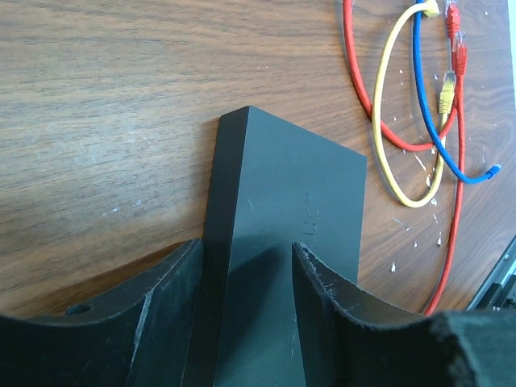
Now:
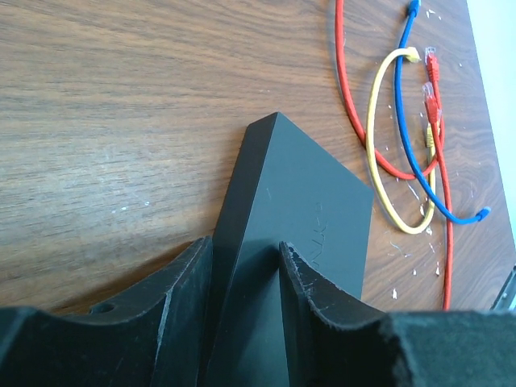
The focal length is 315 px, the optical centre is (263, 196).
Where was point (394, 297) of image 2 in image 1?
[393, 270]
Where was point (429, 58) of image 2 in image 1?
[450, 9]
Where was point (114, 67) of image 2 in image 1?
[93, 57]
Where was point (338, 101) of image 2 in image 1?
[343, 72]
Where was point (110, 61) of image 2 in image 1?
[88, 51]
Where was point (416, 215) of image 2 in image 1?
[421, 187]
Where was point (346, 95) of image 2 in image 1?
[352, 64]
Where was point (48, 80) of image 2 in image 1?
[22, 80]
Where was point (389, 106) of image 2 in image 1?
[401, 71]
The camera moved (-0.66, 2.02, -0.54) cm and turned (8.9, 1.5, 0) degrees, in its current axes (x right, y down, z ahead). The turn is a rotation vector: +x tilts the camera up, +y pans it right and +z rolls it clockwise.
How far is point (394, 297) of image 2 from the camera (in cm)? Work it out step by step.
Same point in image 1: (393, 270)
Lens distortion: small
With the camera's turn undone = (393, 270) rotated by (-8.9, -1.5, 0) degrees = (390, 323)
Shift in y = 323 - 297 = 26 px
Pixels from centre = 323 - 196 = 127 px
Depth = (focal length * move down - pixels from centre * move ahead) / shift = (315 * 2.02 - 127 * (-0.54)) / 26 = (636.3 - (-68.58)) / 26 = 704.88 / 26 = 27.1 cm
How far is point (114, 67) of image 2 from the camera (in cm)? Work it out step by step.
Same point in image 1: (93, 57)
Lens distortion: small
With the camera's turn undone = (93, 57) rotated by (-8.9, -1.5, 0) degrees = (92, 111)
Shift in y = 111 - 67 = 44 px
Pixels from centre = 111 - 196 = -85 px
Depth = (focal length * move down - pixels from centre * move ahead) / shift = (315 * 2.02 - (-85) * (-0.54)) / 44 = (636.3 - 45.9) / 44 = 590.4 / 44 = 13.4 cm
